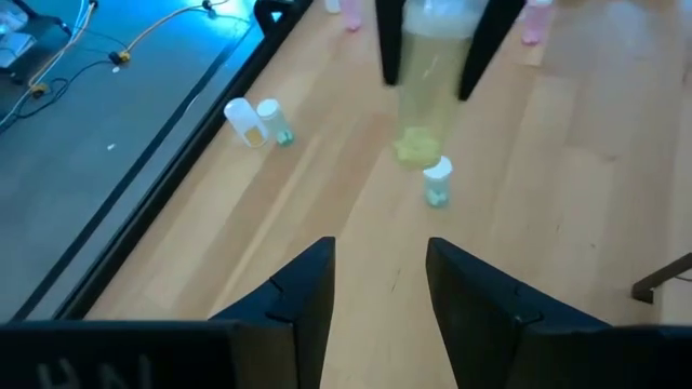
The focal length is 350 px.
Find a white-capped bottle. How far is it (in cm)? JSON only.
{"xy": [241, 115], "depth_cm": 42.5}
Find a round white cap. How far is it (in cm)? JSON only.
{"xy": [267, 108], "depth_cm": 41.1}
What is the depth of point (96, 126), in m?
2.062
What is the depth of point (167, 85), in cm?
210.2
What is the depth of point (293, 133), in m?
0.468
